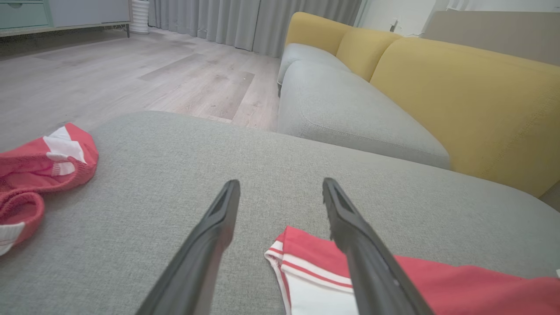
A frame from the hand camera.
Question: Quick one: depth of point 185,15? Measure in millimetres. A rough figure will do. Number only.
Answer: 3205

Question: closest to cam between point 468,76 and point 325,231?
Answer: point 325,231

Question: Between point 269,259 and point 216,180, which is nearer the lens?
Answer: point 269,259

Question: Depth estimate for point 117,242, please. Measure in millimetres. A rough figure will do. Number only.
Answer: 189

Question: Less than 1000 millimetres from the camera: is that where point 305,47 is? Write 1 for yes and 0 for no.
Answer: 0

Question: Next, the distance between point 305,47 and point 468,76. Measure in millimetres. A rough figure will do. Number only.
Answer: 1899

Question: If I drew a straight line from point 117,242 to point 185,15, how long would it be? Measure in millimetres. A rough figure will do. Number only.
Answer: 4073

